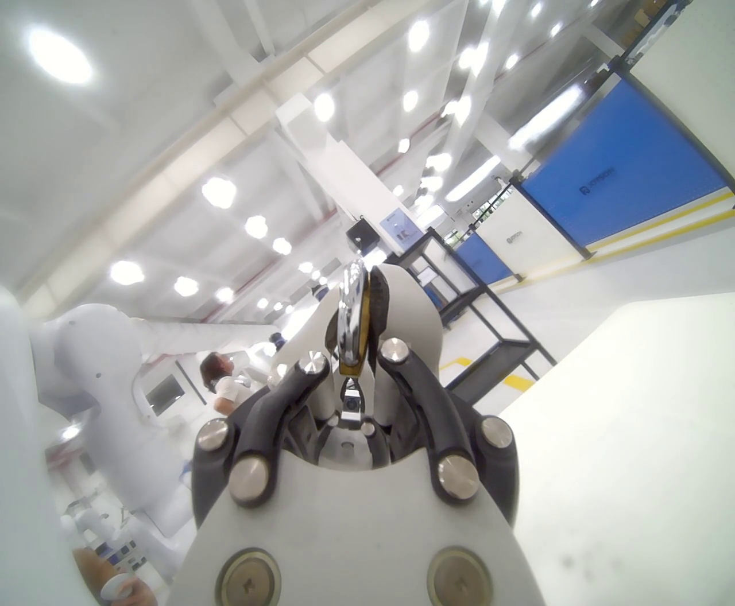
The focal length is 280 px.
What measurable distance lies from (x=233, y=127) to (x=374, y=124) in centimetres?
203.8

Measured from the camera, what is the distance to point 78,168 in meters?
2.135

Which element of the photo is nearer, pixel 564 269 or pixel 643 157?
pixel 643 157

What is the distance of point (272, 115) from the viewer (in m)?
2.527

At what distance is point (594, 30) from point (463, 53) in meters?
2.541

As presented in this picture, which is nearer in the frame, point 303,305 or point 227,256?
point 227,256

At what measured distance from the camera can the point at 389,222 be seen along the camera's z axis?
114.85 inches

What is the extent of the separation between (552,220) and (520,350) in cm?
220.5

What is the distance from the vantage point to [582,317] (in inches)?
77.15

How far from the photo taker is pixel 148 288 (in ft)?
11.845

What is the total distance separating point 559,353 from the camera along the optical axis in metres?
1.836

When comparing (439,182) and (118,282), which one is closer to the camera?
(118,282)

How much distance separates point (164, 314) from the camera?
424.5cm

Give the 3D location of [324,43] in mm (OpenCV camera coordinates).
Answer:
(-369, -2389, 2529)

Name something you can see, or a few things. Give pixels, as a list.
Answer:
- padlock (351, 329)

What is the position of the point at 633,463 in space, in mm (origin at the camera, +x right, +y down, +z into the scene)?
(296, 187, 275)

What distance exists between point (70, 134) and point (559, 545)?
10.867 ft

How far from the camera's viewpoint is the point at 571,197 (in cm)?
241.6
